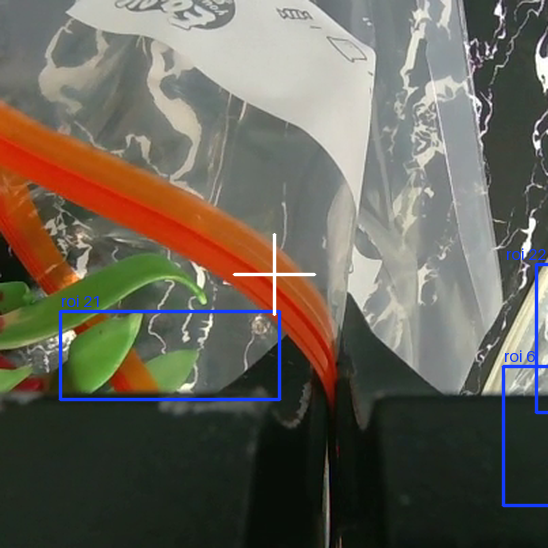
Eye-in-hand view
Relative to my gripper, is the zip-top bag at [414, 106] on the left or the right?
right
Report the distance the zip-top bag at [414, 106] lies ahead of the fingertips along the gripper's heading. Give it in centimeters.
about 15.5 centimetres
